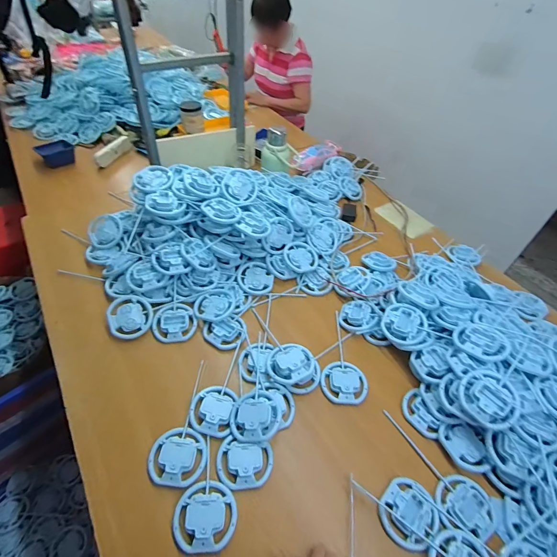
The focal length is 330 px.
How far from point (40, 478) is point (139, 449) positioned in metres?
0.966

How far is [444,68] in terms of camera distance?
2.225 meters

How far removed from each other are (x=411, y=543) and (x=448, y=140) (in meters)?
2.542

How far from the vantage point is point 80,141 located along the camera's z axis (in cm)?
147.5

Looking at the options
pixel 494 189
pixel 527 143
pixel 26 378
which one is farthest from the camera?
pixel 494 189

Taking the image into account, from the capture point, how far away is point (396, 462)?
0.677m

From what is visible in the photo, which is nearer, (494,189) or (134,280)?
(134,280)

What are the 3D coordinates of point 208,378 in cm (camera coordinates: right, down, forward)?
(-15.8, 22.8, 74.6)

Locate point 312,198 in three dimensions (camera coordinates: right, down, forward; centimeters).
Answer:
(12.1, -28.3, 116.5)

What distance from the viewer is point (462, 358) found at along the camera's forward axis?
697 mm

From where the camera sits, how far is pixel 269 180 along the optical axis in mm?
1081

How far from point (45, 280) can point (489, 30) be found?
2.552 m

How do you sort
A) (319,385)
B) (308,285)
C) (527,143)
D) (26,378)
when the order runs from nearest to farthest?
(319,385), (308,285), (26,378), (527,143)

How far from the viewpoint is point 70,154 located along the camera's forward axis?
1353mm

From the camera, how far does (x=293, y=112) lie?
2.059 m

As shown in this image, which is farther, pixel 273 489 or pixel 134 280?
pixel 134 280

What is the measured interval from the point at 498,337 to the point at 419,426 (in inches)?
10.12

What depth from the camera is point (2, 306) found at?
1.313 metres

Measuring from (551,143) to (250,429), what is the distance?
215.9 centimetres

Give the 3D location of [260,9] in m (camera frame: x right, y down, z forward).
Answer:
(-0.096, -1.394, 1.701)

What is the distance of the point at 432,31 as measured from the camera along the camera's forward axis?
2.167 metres

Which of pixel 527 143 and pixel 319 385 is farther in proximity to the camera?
pixel 527 143

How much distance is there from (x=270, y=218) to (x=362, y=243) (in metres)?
0.360
